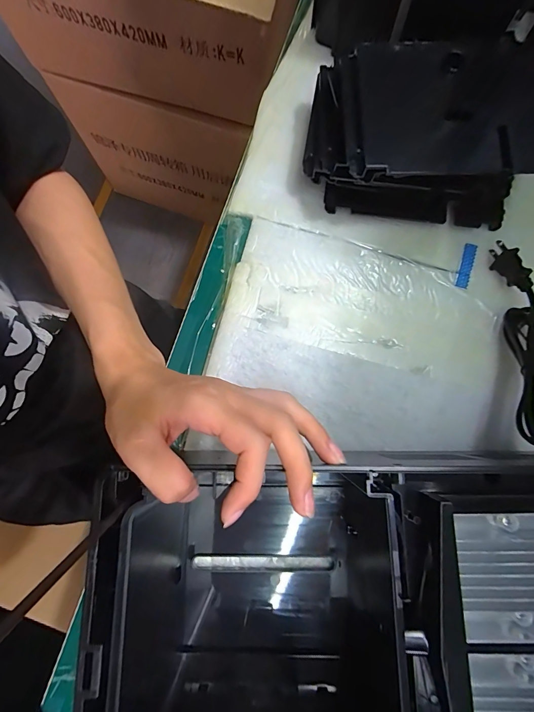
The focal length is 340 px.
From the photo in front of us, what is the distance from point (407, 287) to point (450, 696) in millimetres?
302

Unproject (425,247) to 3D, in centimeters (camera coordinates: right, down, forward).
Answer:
(16.5, -11.2, 35.0)

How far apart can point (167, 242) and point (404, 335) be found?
3.465 ft

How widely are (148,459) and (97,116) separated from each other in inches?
40.09

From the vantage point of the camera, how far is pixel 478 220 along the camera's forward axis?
0.342 m

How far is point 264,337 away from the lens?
0.340 m

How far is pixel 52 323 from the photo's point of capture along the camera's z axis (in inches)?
11.99

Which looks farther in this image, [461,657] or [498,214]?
[498,214]

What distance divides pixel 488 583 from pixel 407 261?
0.278m

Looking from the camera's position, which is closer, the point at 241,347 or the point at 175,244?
the point at 241,347

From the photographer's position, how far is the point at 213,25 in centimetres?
56.1

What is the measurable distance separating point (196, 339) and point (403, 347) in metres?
0.211

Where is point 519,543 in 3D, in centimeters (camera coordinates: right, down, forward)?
(14.5, 10.8, 19.3)

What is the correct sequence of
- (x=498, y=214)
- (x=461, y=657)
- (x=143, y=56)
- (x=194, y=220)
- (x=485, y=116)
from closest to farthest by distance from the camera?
(x=461, y=657)
(x=485, y=116)
(x=498, y=214)
(x=143, y=56)
(x=194, y=220)

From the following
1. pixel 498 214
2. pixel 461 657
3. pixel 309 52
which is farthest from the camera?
pixel 309 52

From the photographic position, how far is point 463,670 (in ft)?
0.596

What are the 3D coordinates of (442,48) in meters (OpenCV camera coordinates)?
(0.152, -0.266, 0.291)

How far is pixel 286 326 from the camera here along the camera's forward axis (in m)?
0.343

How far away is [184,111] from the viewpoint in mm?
750

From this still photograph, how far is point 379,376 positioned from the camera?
0.330 meters

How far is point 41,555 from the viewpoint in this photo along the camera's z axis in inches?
25.35

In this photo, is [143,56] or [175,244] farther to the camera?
[175,244]

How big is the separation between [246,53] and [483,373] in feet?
2.133
